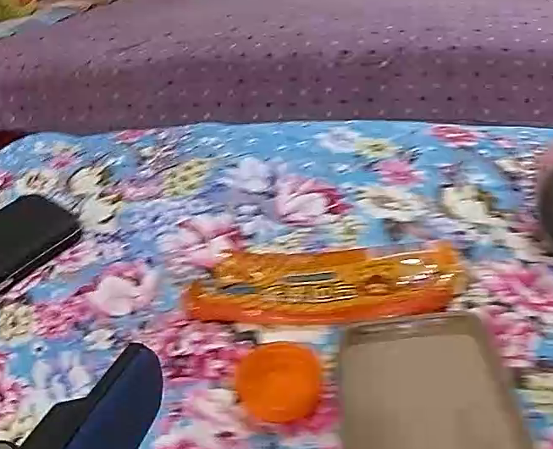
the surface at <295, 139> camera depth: 42.9 centimetres
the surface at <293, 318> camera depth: 27.1 centimetres
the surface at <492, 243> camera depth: 29.7 centimetres
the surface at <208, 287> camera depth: 29.6 centimetres
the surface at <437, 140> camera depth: 40.0 centimetres
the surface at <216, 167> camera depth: 41.5 centimetres
